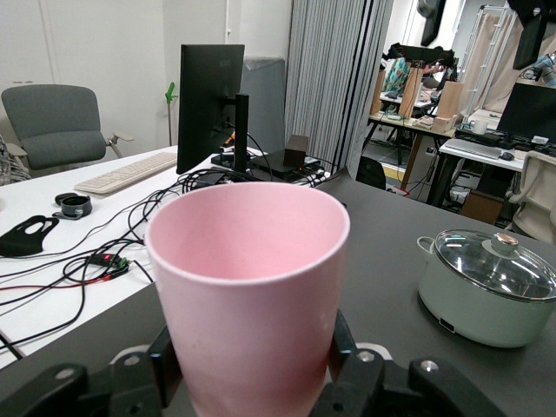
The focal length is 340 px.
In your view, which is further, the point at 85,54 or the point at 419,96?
the point at 419,96

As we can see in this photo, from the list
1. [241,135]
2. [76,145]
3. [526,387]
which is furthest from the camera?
[76,145]

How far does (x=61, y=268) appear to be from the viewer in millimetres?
725

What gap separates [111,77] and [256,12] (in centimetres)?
104.0

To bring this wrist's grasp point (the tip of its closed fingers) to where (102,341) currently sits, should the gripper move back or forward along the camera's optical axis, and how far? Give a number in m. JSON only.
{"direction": "forward", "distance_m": 0.407}

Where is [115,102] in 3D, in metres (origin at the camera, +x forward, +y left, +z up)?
(2.280, 1.125, 0.743)

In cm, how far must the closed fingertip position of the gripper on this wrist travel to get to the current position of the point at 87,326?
56.4

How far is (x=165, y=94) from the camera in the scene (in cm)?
247.8

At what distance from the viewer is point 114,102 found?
2.268m

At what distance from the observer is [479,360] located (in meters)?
0.617

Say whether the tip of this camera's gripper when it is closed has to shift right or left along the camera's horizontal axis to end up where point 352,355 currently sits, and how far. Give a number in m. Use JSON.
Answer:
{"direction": "right", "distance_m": 0.035}

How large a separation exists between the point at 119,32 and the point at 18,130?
0.932m

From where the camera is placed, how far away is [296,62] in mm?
2490

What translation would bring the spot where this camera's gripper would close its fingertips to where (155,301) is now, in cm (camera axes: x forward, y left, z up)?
(50.0, 23.9, -11.6)

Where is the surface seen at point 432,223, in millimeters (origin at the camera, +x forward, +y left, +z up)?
(1099, -495, -39)

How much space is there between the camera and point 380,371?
105mm

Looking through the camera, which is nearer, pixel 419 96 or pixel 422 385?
pixel 422 385

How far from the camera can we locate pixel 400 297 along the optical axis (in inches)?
29.60

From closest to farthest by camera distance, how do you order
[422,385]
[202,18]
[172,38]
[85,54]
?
[422,385]
[85,54]
[202,18]
[172,38]

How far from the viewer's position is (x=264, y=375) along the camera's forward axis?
9.9 centimetres

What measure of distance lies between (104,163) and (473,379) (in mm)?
1290

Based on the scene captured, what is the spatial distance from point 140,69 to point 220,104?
169.9 centimetres

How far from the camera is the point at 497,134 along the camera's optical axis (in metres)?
2.190

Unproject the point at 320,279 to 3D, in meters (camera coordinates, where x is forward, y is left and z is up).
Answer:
(0.090, -0.010, -0.018)

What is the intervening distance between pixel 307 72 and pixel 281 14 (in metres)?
0.424

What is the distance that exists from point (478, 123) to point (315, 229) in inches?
103.20
